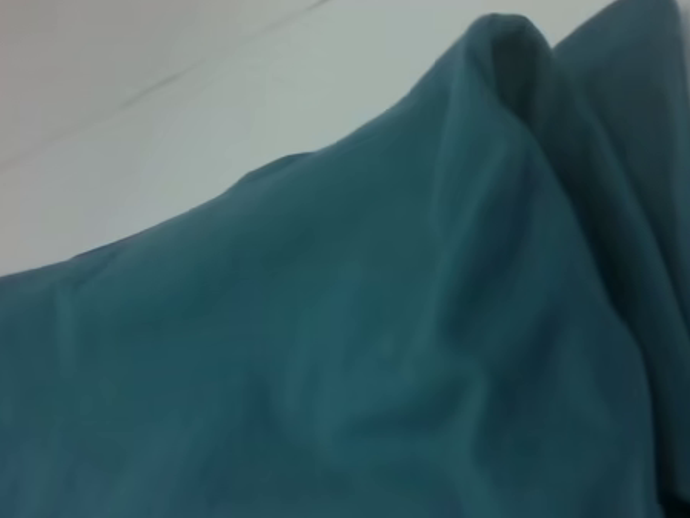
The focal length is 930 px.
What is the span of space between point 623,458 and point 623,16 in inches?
6.04

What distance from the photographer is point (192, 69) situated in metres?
0.514

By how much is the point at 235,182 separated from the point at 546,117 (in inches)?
7.02

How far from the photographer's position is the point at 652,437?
9.05 inches

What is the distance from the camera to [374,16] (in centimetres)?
42.8

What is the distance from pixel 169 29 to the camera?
563 millimetres

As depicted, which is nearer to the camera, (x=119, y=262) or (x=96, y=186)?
(x=119, y=262)

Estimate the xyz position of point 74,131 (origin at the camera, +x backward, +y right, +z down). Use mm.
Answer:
(-570, -164, -77)

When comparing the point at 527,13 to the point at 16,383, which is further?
the point at 16,383

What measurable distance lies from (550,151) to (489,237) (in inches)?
1.36

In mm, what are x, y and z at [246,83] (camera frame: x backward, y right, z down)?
(-469, -49, -88)

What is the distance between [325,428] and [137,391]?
0.112m

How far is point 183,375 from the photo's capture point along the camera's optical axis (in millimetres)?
362

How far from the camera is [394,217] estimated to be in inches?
12.81

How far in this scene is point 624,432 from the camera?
23.0 centimetres

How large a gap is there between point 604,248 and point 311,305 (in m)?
0.112

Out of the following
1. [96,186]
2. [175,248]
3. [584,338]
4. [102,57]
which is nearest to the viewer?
[584,338]

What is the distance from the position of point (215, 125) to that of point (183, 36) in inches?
4.14

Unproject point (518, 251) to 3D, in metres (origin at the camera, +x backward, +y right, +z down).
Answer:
(-0.268, 0.050, -0.002)

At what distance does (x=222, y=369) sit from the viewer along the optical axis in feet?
1.145

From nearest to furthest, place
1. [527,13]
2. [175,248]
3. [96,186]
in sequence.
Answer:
[527,13]
[175,248]
[96,186]

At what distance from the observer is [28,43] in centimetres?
70.7

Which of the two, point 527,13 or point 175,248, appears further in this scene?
point 175,248
